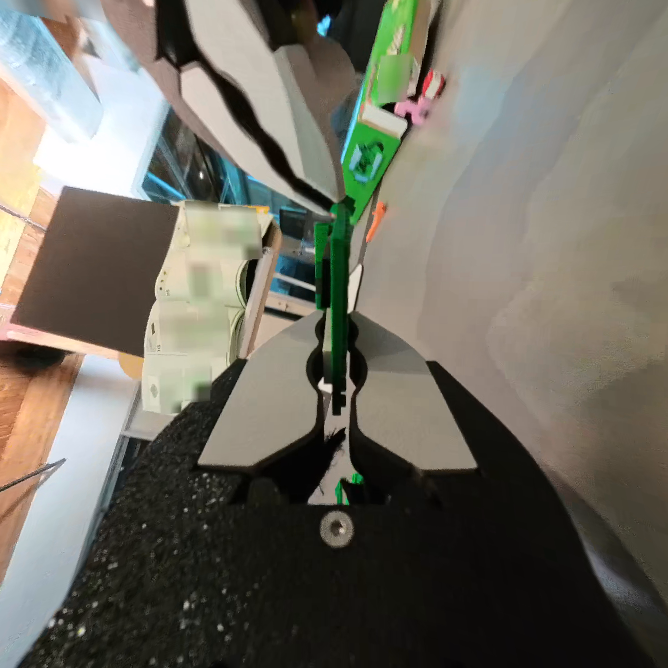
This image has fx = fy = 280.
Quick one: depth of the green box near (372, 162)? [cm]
About 48.1 centimetres
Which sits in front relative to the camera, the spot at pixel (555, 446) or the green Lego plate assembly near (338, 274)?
The green Lego plate assembly near (338, 274)
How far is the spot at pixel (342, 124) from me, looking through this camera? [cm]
About 271.1 centimetres
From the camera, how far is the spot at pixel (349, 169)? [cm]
About 50.8 centimetres
